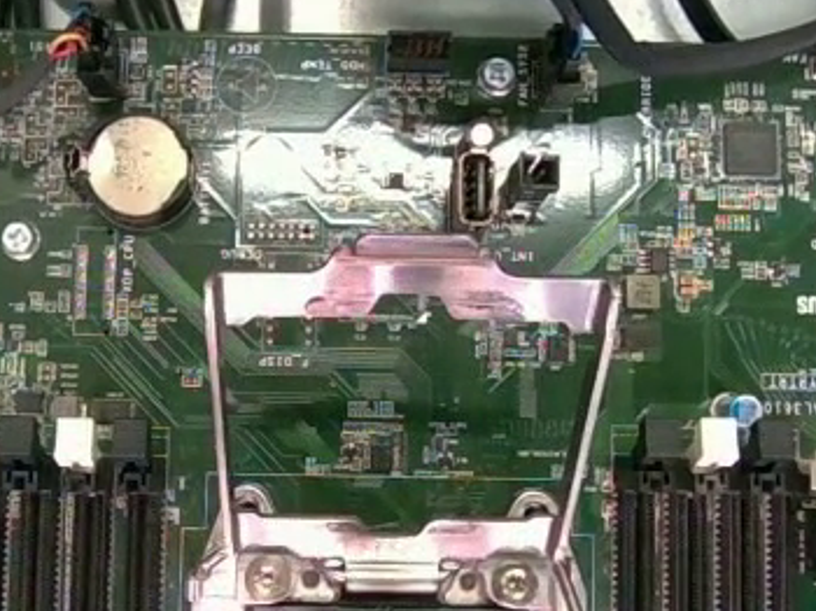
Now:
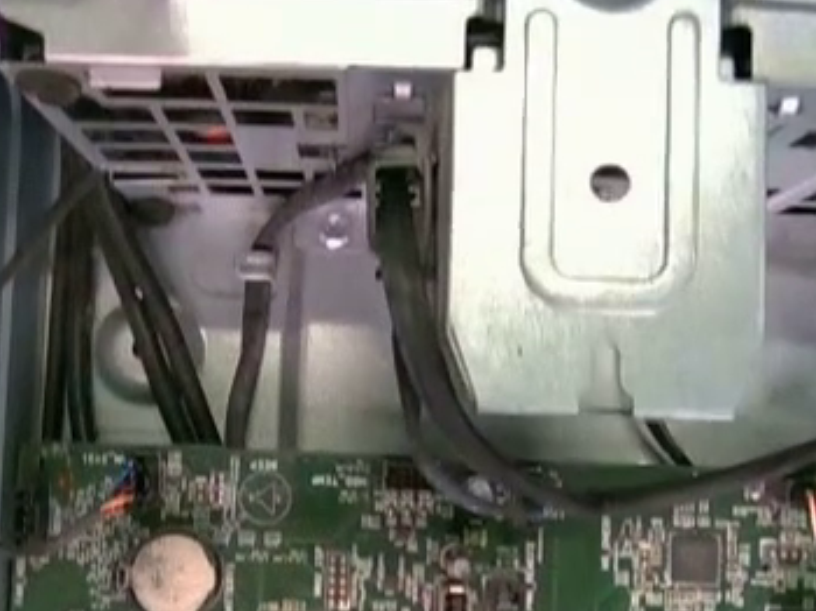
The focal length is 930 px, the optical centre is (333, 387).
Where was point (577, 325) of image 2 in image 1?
out of view
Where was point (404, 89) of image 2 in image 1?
out of view
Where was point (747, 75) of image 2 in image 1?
out of view
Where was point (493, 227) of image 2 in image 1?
out of view
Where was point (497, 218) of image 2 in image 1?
out of view
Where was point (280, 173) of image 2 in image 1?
out of view
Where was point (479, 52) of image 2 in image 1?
out of view
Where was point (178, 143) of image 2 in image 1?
out of view
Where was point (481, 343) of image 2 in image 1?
out of view
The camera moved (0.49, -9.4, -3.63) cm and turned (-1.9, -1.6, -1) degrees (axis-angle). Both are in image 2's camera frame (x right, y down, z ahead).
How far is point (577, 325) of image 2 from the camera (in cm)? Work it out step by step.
Same point in image 1: out of view, so can't triangulate
Depth ≈ 14.0 cm
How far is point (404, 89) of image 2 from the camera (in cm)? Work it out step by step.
Same point in image 1: out of view, so can't triangulate
Depth ≈ 15.2 cm
